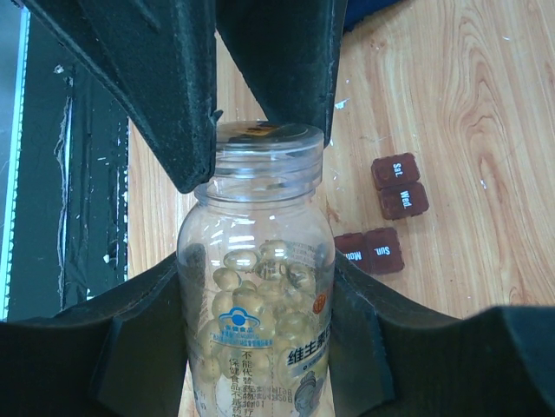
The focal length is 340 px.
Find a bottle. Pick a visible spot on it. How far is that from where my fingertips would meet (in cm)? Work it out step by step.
Where the fingertips would meet: at (260, 251), depth ≈ 14.9 cm
Bottle: at (257, 251), depth ≈ 9.0 cm
Forward = object depth - fingertip depth = 9.0 - 14.9 = -5.9 cm
Right of the fingertips ≈ 0.2 cm
Down from the fingertips ≈ -0.8 cm
Total distance = √(forward² + right² + down²) = √((-5.9)² + 0.2² + (-0.8)²) = 6.0 cm
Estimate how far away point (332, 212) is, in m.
0.327
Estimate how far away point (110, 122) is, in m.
0.360
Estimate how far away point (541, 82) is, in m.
0.342
